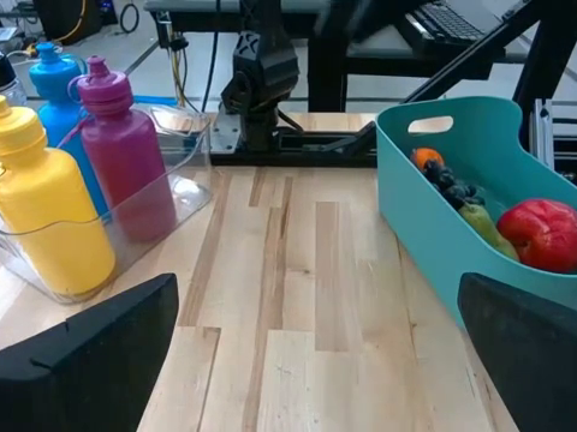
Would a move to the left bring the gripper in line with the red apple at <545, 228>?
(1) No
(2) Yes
(1) No
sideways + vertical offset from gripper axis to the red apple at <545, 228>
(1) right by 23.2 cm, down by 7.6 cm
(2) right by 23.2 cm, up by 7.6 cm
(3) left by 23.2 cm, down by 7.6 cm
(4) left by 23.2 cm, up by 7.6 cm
(1) right by 23.2 cm, down by 7.6 cm
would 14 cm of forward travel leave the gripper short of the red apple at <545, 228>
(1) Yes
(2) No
(1) Yes
